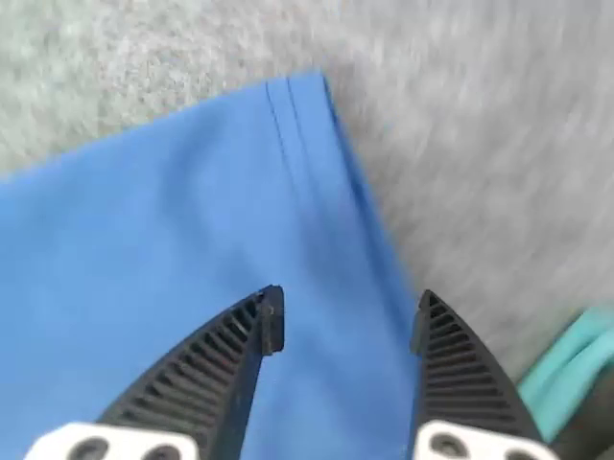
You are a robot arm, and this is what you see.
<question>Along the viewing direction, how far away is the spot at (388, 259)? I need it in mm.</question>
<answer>Approximately 171 mm.</answer>
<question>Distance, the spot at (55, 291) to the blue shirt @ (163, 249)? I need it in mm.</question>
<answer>Just about 44 mm.</answer>
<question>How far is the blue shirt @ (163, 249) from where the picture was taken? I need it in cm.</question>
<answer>That's 16.5 cm.</answer>
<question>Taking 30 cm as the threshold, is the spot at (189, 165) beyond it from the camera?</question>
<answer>No</answer>
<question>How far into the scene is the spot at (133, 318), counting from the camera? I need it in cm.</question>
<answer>Approximately 16.8 cm.</answer>
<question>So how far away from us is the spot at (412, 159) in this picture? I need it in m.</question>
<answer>The depth is 0.167 m.</answer>
